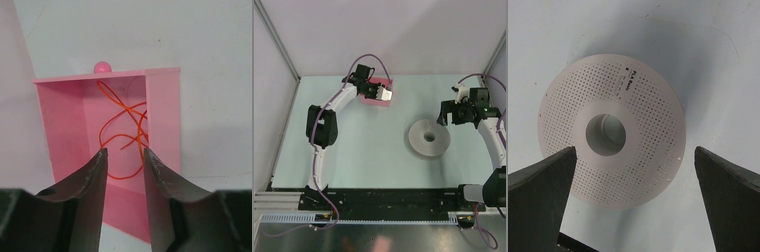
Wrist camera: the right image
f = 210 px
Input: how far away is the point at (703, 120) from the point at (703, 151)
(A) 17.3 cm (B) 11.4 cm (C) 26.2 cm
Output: (A) 17.3 cm
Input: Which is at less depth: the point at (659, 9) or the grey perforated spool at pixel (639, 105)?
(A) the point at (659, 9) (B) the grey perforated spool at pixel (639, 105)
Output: (B) the grey perforated spool at pixel (639, 105)
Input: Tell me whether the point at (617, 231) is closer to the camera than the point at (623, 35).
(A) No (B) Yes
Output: (A) No
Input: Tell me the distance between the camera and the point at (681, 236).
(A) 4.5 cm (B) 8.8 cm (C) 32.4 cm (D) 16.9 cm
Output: (C) 32.4 cm
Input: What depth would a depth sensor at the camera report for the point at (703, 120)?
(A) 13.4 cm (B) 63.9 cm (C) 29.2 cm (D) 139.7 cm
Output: (C) 29.2 cm
